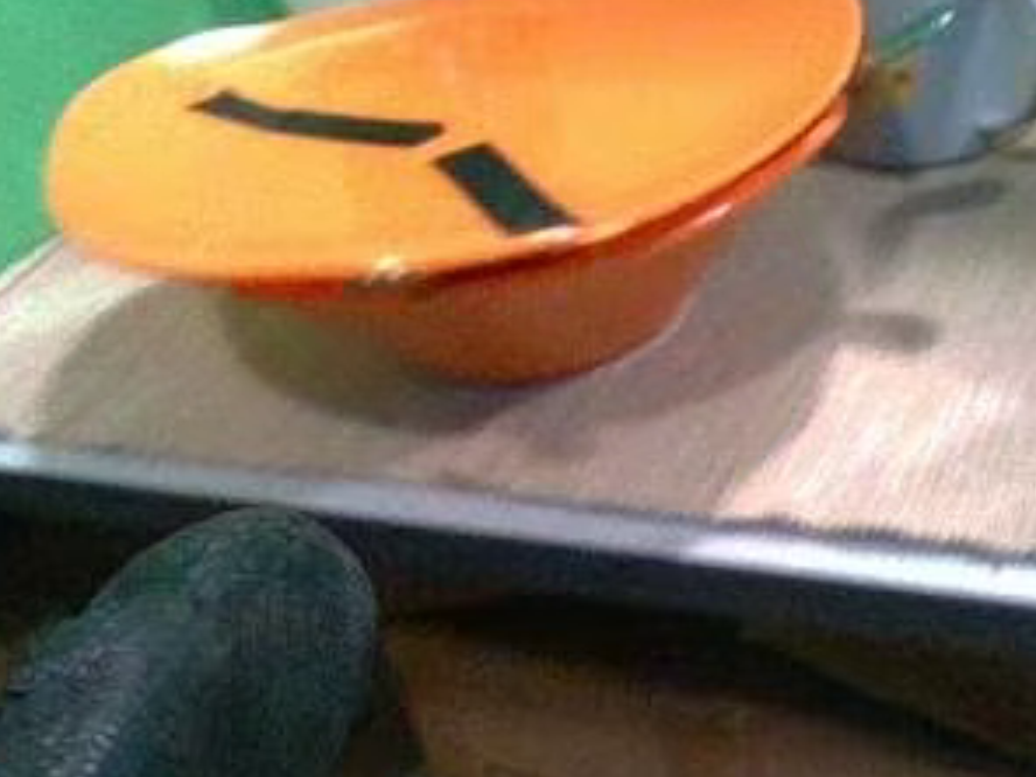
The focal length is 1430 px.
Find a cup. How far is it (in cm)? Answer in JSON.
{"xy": [971, 26], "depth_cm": 42.7}
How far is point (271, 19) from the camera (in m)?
0.583
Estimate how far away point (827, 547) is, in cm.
31.4
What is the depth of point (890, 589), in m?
0.301
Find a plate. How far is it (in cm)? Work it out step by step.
Position in the image: (495, 124)
Endpoints: (47, 194), (852, 68)
Span in pixels = √((852 − 47)² + (194 − 68)²) = 815 px
Actual span ≈ 20.8 cm
Distance = focal length × actual span ÷ span in pixels = 1430 × 20.8 ÷ 815 = 36.5 cm
